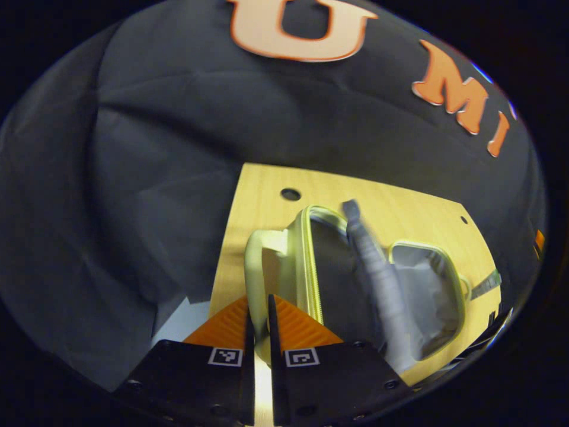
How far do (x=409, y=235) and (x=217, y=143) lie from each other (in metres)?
0.655

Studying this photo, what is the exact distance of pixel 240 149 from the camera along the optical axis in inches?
21.27

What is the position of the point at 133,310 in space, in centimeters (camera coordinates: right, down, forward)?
(-59.5, 45.1, 48.3)

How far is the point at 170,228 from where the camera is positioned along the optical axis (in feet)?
1.875

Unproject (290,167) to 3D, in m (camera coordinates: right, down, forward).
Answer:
(0.022, -0.177, 0.629)

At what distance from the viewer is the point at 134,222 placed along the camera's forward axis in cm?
45.9

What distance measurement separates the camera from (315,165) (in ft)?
1.991

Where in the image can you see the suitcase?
(357, 267)

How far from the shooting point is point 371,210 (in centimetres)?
53.7

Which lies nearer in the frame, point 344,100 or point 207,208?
point 344,100

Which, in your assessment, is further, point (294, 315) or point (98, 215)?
point (98, 215)

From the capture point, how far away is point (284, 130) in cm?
48.7

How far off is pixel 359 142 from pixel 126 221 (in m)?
0.768

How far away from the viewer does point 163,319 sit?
0.710 metres

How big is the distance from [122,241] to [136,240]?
0.183 ft

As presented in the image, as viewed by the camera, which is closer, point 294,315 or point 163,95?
point 294,315

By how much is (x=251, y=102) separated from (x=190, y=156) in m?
0.260

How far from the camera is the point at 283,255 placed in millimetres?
202
